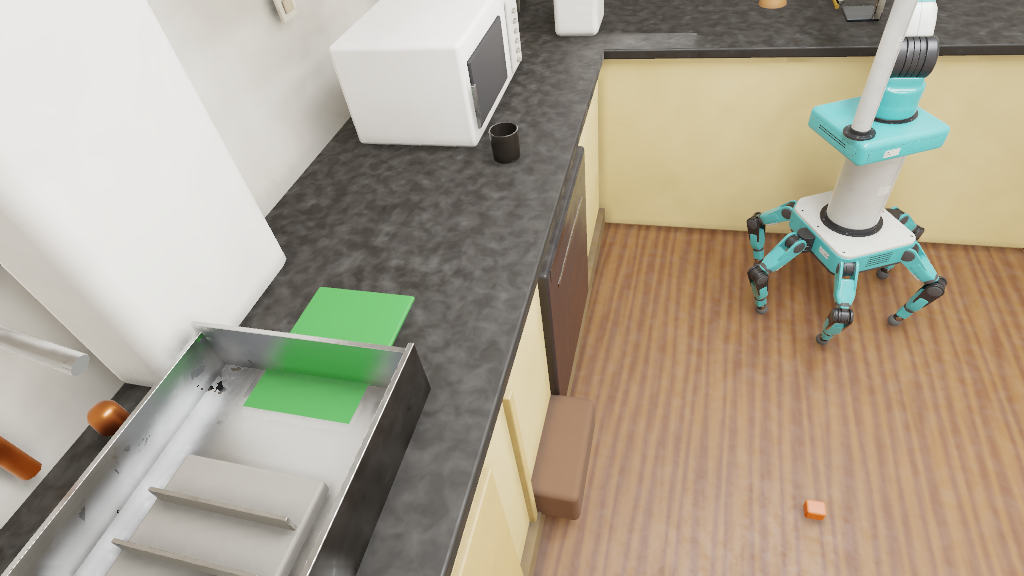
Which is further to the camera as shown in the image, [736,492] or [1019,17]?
[1019,17]

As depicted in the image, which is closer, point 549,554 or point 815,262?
point 549,554

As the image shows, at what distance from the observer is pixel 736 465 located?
1.895 metres

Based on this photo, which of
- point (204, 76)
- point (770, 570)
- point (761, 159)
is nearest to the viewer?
point (204, 76)

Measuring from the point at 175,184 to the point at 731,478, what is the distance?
1.799 m

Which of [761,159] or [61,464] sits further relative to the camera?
[761,159]

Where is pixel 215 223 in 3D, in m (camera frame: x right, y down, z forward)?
(-0.663, -0.144, 1.256)

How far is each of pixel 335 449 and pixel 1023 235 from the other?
286.0 cm

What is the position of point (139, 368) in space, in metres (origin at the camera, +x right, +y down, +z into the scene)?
(-0.792, 0.171, 1.193)

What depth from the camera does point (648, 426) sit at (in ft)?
6.675

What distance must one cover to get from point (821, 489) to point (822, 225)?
36.50 inches

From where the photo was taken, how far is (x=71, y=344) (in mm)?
1270

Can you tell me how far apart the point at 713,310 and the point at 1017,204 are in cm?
127.9

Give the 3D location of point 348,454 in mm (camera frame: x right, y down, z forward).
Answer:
(-309, 314, 1059)

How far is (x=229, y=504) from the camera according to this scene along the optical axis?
942mm

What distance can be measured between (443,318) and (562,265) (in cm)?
54.8

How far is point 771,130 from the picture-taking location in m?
2.305

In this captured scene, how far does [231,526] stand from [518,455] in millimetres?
695

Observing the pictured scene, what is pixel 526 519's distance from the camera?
169.1 cm

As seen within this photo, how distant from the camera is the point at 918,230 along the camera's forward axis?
2.194m

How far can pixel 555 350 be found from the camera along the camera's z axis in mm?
1743

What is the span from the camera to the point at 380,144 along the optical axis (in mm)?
1889

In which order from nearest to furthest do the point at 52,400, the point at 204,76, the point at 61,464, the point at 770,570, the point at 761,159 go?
the point at 61,464, the point at 52,400, the point at 204,76, the point at 770,570, the point at 761,159
